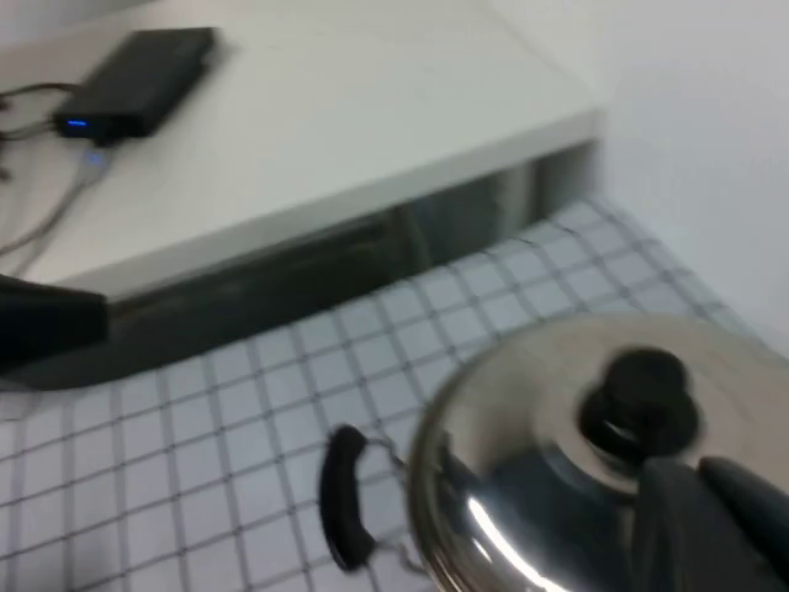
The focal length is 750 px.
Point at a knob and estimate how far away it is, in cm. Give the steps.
Position in the image: (640, 400)
Endpoints: (615, 456), (679, 361)
Apparent span = √((679 - 615)² + (456 - 361)²) = 115 px
True span ≈ 5.2 cm
Depth = focal length · true span / apparent span = 750 · 5.2 / 115 = 33.9 cm
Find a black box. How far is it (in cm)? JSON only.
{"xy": [134, 84], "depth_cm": 83.6}
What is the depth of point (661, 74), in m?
0.639
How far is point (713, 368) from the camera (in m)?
0.384
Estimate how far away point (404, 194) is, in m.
0.729
